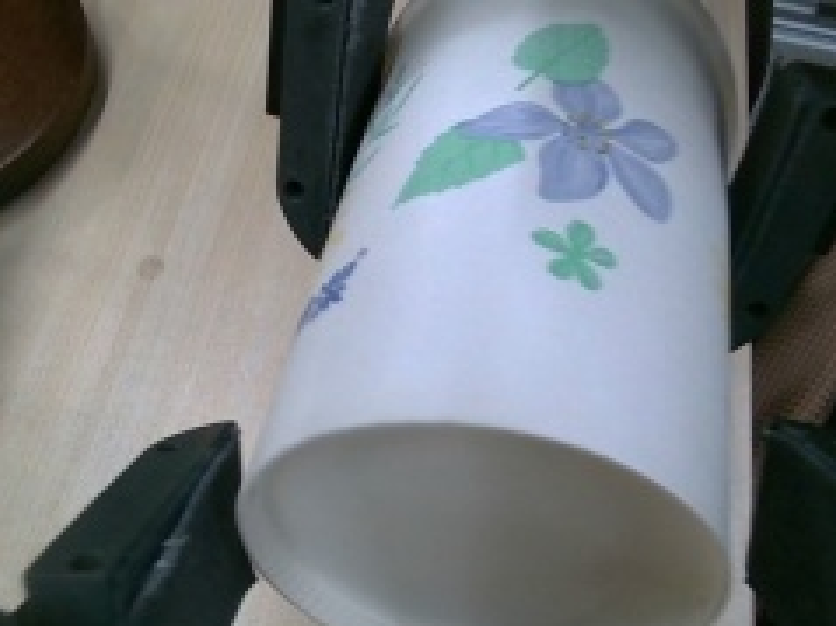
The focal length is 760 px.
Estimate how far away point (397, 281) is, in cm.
6.6
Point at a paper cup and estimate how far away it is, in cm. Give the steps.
Position in the image: (480, 505)
Edges: (298, 333), (724, 339)
Apparent size = sqrt((724 - 298)^2 + (339 - 333)^2) = 426 px
Actual size ≈ 4.0 cm
Distance = focal length * actual size / apparent size = 760 * 4.0 / 426 = 7.1 cm
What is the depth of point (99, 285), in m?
0.18
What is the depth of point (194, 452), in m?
0.10
